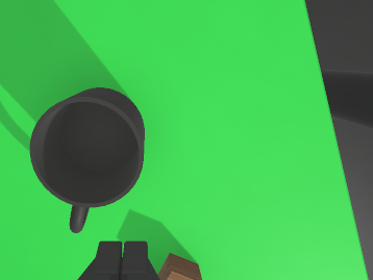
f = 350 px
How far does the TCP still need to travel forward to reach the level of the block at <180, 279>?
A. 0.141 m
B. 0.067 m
A
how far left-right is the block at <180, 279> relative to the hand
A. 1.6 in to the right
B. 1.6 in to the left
A
